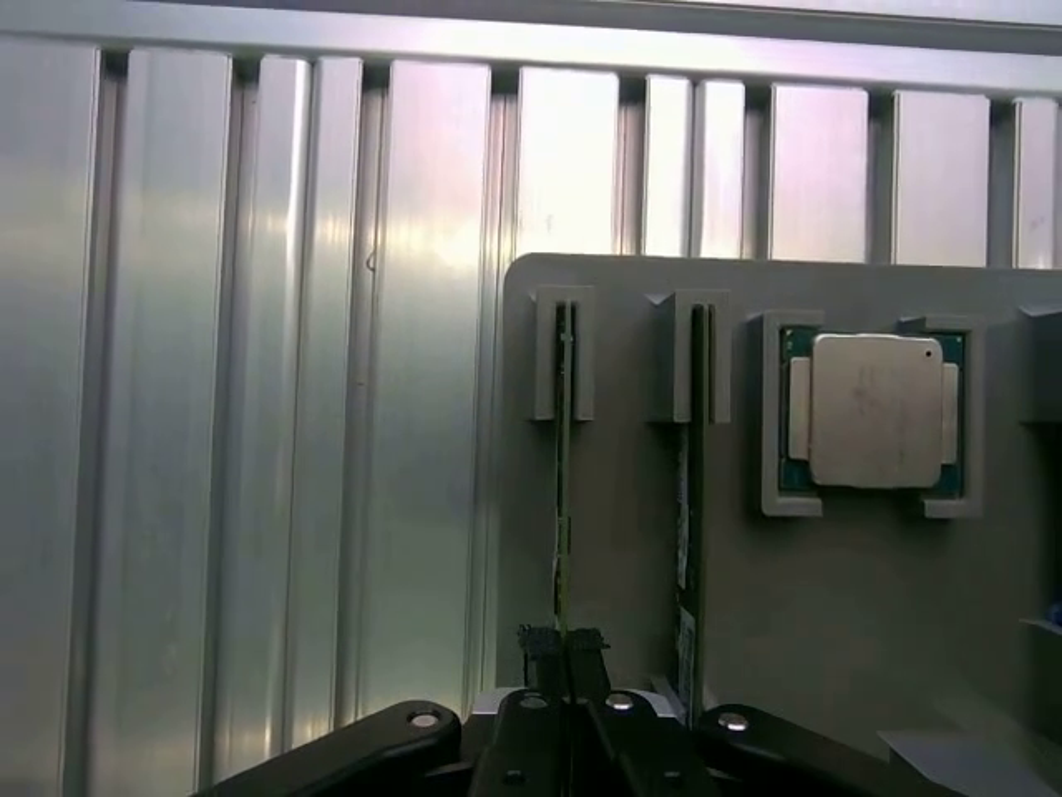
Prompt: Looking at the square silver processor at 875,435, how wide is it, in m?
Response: I'd estimate 0.038 metres.

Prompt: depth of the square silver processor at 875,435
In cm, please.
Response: It's 18.2 centimetres away.

